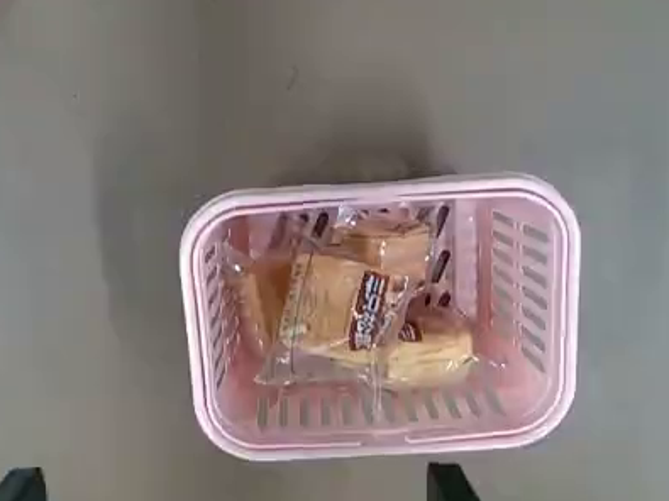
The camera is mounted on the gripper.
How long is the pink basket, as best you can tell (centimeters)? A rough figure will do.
26 centimeters
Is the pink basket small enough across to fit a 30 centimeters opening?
yes
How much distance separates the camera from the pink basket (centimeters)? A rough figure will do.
53 centimeters
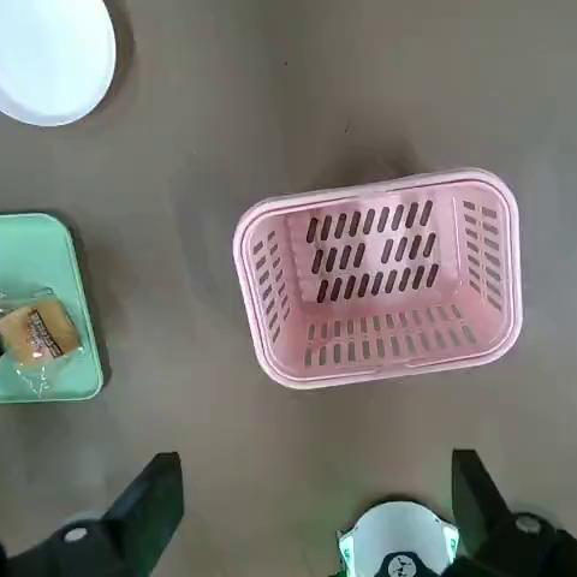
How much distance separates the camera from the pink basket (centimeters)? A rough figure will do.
61 centimeters
